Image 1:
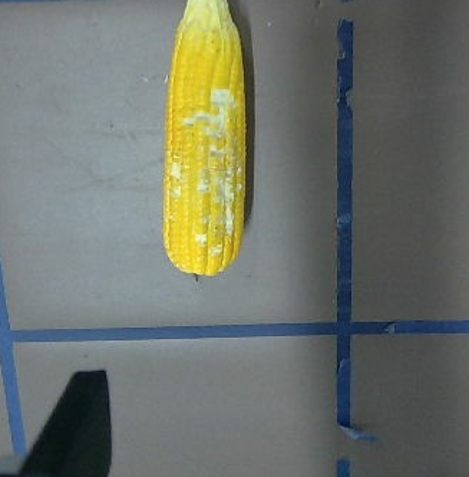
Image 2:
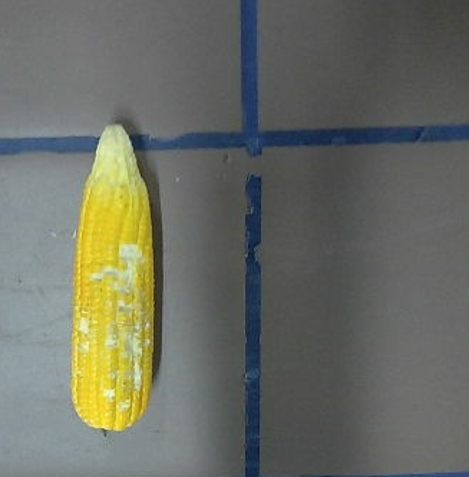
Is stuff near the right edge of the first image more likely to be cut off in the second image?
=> No.
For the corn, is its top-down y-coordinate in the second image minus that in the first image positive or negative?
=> Positive.
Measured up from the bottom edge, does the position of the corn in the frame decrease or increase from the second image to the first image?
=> Increase.
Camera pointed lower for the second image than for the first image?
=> No.
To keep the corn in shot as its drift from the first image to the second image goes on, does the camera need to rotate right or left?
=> Left.
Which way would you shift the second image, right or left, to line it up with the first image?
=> Right.
